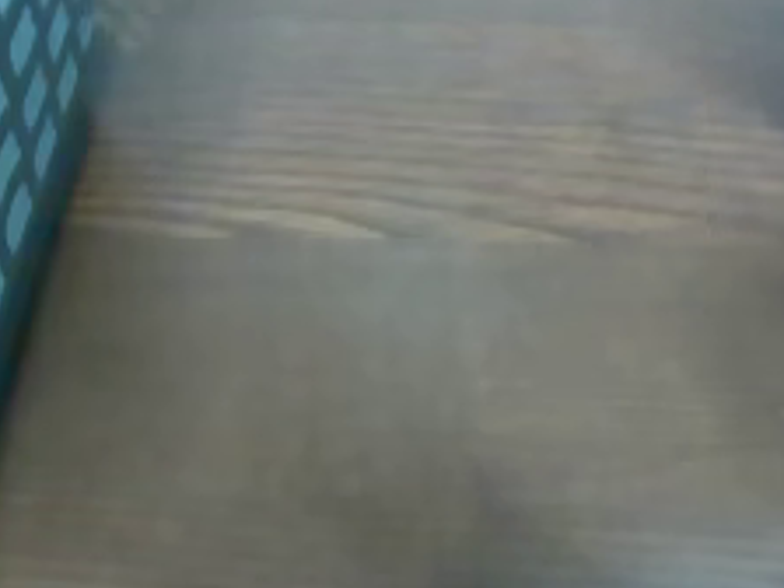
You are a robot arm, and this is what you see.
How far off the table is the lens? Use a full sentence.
The camera is 0.33 metres above the table.

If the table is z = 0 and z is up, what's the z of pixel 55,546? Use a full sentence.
Relative to the table, the height of pixel 55,546 is 0.00 metres.

